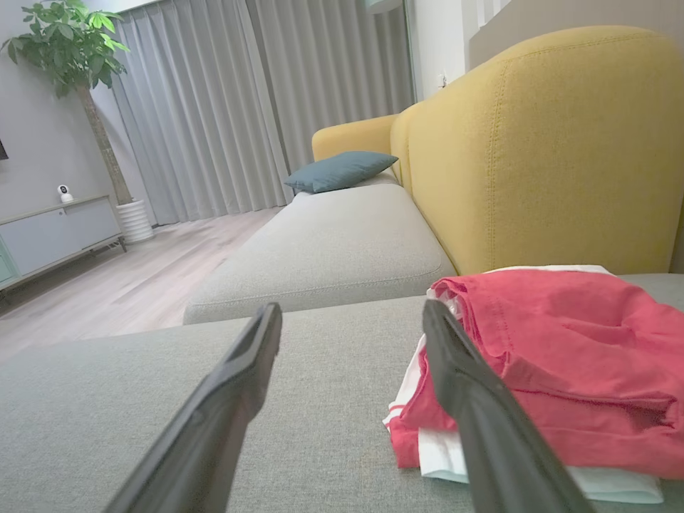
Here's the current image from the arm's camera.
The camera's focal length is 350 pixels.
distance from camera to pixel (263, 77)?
around 357.6 centimeters
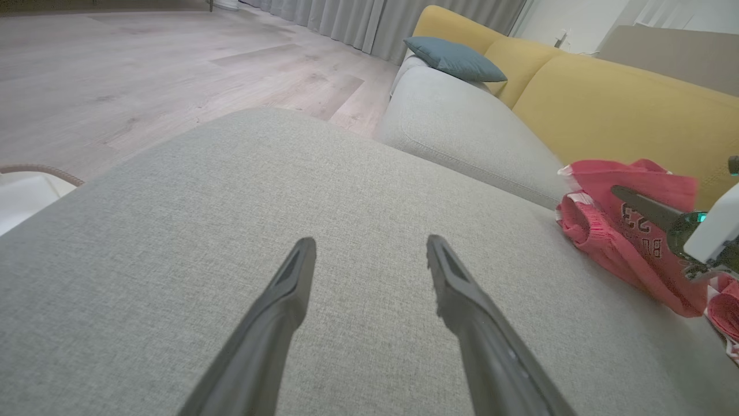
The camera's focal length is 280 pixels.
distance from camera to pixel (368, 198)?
around 29.6 centimeters
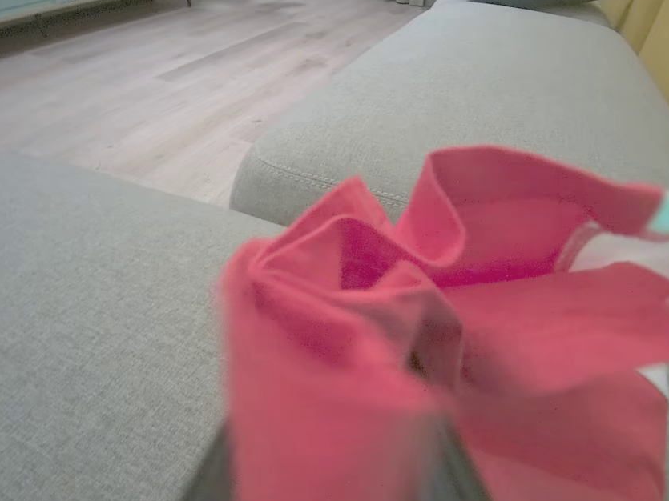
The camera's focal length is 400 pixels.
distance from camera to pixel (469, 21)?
around 92.7 centimeters
